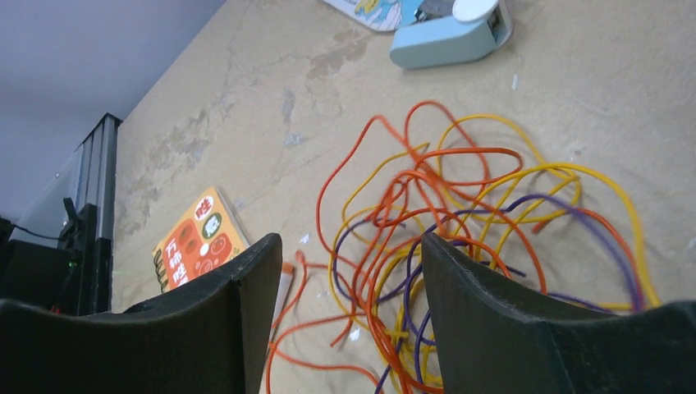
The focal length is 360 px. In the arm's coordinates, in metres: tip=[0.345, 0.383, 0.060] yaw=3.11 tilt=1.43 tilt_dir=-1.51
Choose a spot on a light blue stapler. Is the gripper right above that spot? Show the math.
Light blue stapler: pixel (460, 29)
Going straight down, the gripper lands at: (401, 269)
Error right in the picture ≈ 0.058 m
Error up in the picture ≈ 0.114 m
Picture right, in the arm's axes = (cos(yaw), sin(yaw)) = (cos(3.11), sin(3.11)) = (-1.000, 0.032)
Picture up, in the arm's axes = (-sin(yaw), cos(yaw)) = (-0.032, -1.000)
Move = error right * picture right + error up * picture up = 0.058 * (-1.000, 0.032) + 0.114 * (-0.032, -1.000) = (-0.062, -0.112) m
New position = tip + move = (0.345, 0.383) + (-0.062, -0.112) = (0.283, 0.271) m
Distance to move = sqrt((-0.062)^2 + (-0.112)^2) = 0.128 m
Lined up (within 0.02 m)? 0.128 >= 0.02, so no
